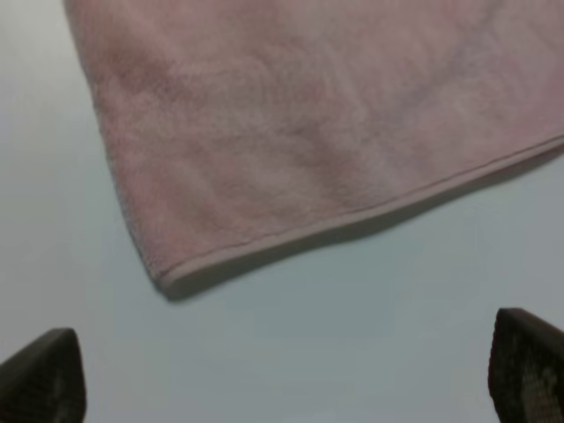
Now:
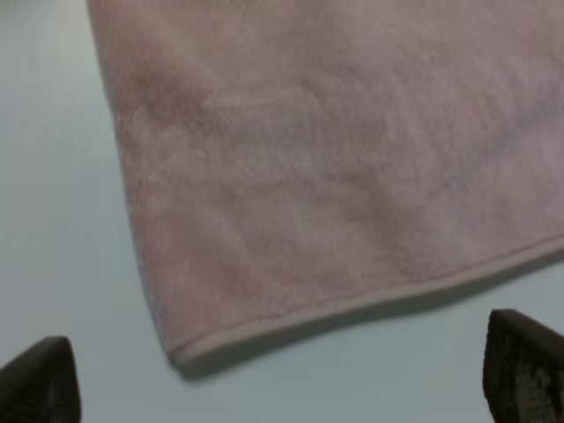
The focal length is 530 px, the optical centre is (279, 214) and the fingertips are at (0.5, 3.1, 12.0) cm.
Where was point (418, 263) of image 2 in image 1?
[356, 196]
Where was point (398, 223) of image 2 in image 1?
[338, 165]
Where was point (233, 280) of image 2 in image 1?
[204, 217]
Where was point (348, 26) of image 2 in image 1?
[289, 5]
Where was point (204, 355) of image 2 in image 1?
[185, 277]
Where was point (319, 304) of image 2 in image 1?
[277, 234]
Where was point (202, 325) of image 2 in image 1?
[181, 254]
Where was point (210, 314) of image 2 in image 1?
[187, 245]
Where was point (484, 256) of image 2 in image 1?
[409, 188]
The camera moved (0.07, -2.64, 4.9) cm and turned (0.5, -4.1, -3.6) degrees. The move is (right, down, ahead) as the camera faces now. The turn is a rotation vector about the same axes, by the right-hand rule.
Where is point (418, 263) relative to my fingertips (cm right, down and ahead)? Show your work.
Match in image 1: (356, 196)
Lens distortion: small
With the camera's turn undone = (356, 196) rotated by (-0.5, 4.1, 3.6) degrees = (396, 207)
Shift in y = 207 - 263 = -56 px
Pixels from centre = 207 - 214 = -7 px
Depth = (focal length × move down - pixels from centre × move ahead) / shift = (530 × (-2.64) - (-7) × 4.9) / (-56) = (-1399.2 - (-34.3)) / (-56) = -1364.9 / (-56) = 24.4 cm
Right of the camera = (x - centre x) × depth / focal length = (418 - 279) × 24.4 / 530 = 6.4 cm
Down from the camera = (y - centre y) × depth / focal length = (263 - 214) × 24.4 / 530 = 2.3 cm
From the fingertips = (right, down, depth) - fingertips = (6.4, 2.3, 24.4) - (0.5, 3.1, 12.0) = (5.9, -0.8, 12.4) cm
Would the fingertips close on that exact spot? no
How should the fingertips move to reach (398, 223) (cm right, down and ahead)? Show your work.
Match in image 1: (338, 165)
Lens distortion: small
With the camera's turn undone = (338, 165) rotated by (-0.5, 4.1, 3.6) degrees = (380, 174)
Shift in y = 174 - 223 = -49 px
Pixels from centre = 174 - 214 = -40 px
Depth = (focal length × move down - pixels from centre × move ahead) / shift = (530 × (-2.64) - (-40) × 4.9) / (-49) = (-1399.2 - (-196)) / (-49) = -1203.2 / (-49) = 24.6 cm
Right of the camera = (x - centre x) × depth / focal length = (398 - 279) × 24.6 / 530 = 5.5 cm
Down from the camera = (y - centre y) × depth / focal length = (223 - 214) × 24.6 / 530 = 0.4 cm
From the fingertips = (right, down, depth) - fingertips = (5.5, 0.4, 24.6) - (0.5, 3.1, 12.0) = (5.0, -2.7, 12.6) cm
Would the fingertips close on that exact spot? no
